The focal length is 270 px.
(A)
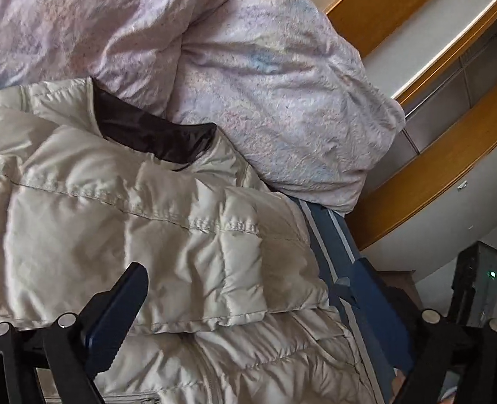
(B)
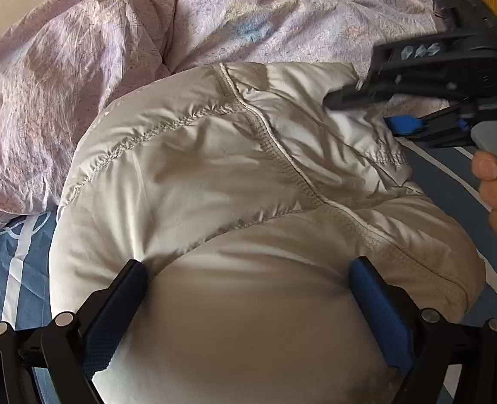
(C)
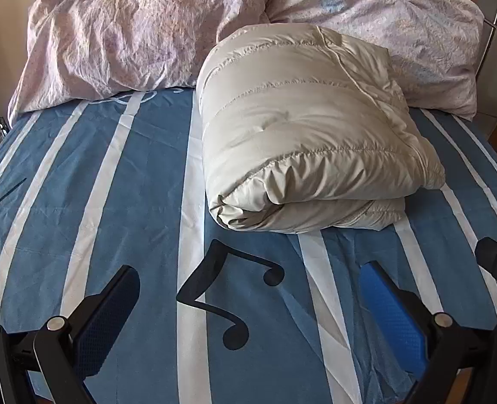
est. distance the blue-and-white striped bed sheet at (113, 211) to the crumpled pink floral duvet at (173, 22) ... 13.5 in.
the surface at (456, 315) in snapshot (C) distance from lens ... 8.7 in.
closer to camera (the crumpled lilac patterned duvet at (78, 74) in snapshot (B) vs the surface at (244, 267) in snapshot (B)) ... The surface at (244, 267) in snapshot (B).
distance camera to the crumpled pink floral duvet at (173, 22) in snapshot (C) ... 14.9 in.
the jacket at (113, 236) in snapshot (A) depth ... 6.6 in.
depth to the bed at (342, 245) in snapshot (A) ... 24.2 in.
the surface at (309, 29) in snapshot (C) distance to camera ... 12.2 in.
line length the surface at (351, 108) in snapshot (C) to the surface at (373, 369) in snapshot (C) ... 9.9 in.
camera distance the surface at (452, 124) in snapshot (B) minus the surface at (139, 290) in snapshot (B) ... 1.6 in.
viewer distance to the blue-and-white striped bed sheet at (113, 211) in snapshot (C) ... 11.6 in.
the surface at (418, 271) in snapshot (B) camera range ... 4.2 in.
